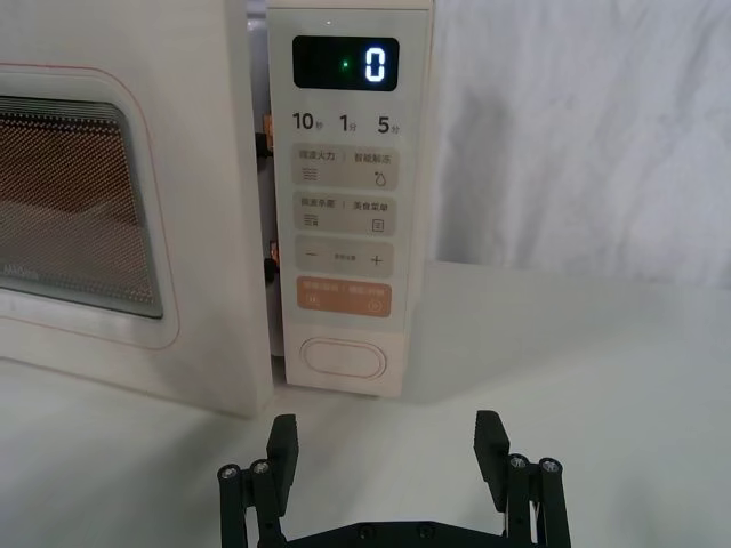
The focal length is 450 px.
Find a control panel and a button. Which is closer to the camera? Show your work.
Control panel: at (345, 206), depth ≈ 25.1 cm
Button: at (344, 360), depth ≈ 29.7 cm
Depths: 25.1 < 29.7
Closer to the camera: control panel
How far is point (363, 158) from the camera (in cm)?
23.8
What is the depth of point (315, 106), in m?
0.230
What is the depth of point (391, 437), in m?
0.291
